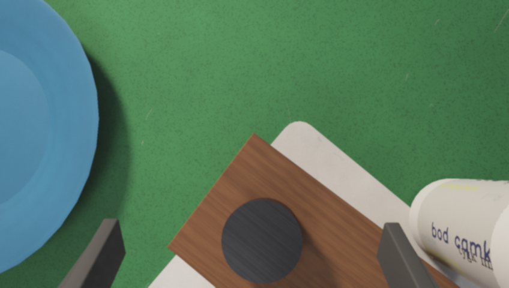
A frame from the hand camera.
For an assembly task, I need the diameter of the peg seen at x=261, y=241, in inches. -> 1.6
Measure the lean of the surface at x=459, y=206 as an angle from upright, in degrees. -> 0
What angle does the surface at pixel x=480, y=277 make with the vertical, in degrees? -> 0
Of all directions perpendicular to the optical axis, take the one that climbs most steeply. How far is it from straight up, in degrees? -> 83
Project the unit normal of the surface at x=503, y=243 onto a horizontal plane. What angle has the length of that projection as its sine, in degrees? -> 90
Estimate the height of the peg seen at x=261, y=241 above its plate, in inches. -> 0.7
